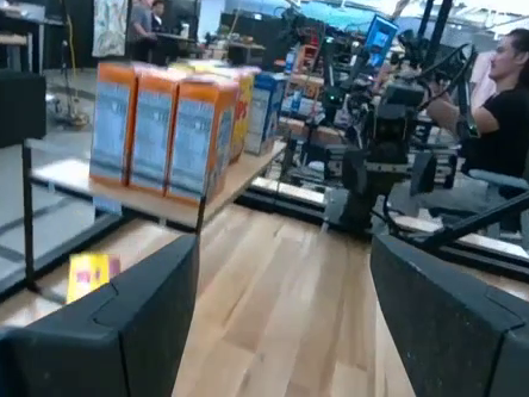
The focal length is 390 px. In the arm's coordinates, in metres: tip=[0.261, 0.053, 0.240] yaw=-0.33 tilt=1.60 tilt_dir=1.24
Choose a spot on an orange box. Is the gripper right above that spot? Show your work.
Orange box: pixel (206, 105)
Going straight down, the gripper lands: below the picture
Gap right in the picture ~ -0.058 m
Gap up in the picture ~ 0.267 m
Picture right, in the arm's axes = (cos(yaw), sin(yaw)) = (cos(-0.33), sin(-0.33)) = (0.946, -0.324)
Picture up, in the arm's axes = (-sin(yaw), cos(yaw)) = (0.324, 0.946)
Move = gap right * picture right + gap up * picture up = -0.058 * (0.946, -0.324) + 0.267 * (0.324, 0.946) = (0.032, 0.271) m
Target = tip + move = (0.261, 0.053) + (0.032, 0.271) = (0.293, 0.324) m
Length of the move = sqrt(0.032**2 + 0.271**2) = 0.273 m
Lined up (within 0.02 m)? 0.273 >= 0.02, so no
